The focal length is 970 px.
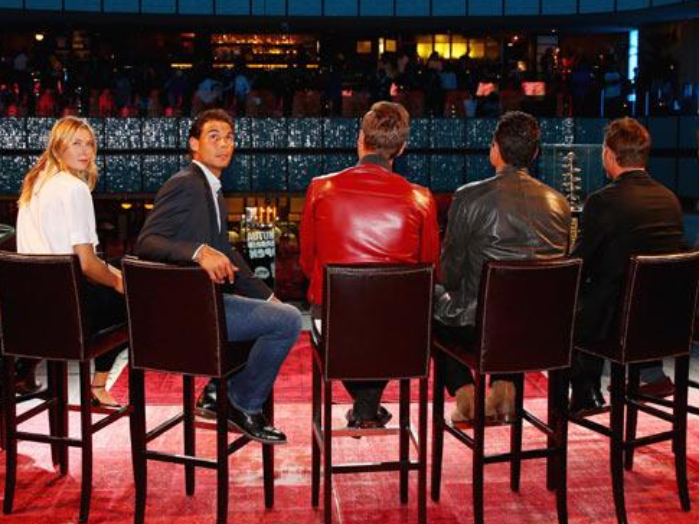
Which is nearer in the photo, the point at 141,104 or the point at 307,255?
the point at 307,255

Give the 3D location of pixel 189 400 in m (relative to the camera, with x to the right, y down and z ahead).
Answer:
(-0.55, 0.48, 3.33)

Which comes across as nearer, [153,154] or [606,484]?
[606,484]

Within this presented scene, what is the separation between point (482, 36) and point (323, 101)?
7.04 m

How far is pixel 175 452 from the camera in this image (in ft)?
12.6

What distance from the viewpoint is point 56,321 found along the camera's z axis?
10.2ft

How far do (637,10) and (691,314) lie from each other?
1437 centimetres

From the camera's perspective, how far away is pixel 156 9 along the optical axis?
16651 mm

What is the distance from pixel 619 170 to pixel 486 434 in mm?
1225

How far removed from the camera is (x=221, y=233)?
10.7 ft

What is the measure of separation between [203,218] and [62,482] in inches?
44.9

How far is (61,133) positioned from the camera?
354cm

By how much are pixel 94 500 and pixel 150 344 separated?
71 cm

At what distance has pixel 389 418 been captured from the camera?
155 inches

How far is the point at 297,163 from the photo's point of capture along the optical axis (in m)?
13.2

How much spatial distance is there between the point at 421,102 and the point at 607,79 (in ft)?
9.29

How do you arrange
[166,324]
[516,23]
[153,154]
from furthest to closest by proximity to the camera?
[516,23], [153,154], [166,324]

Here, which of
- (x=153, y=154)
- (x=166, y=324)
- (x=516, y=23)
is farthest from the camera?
(x=516, y=23)

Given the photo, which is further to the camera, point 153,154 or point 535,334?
point 153,154

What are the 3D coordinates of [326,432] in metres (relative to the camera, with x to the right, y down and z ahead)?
(-0.07, 0.52, 2.93)

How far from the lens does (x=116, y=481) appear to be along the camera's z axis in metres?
3.49

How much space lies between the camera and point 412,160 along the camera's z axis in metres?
13.4

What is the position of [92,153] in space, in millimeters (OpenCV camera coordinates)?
(-969, -411, 3656)
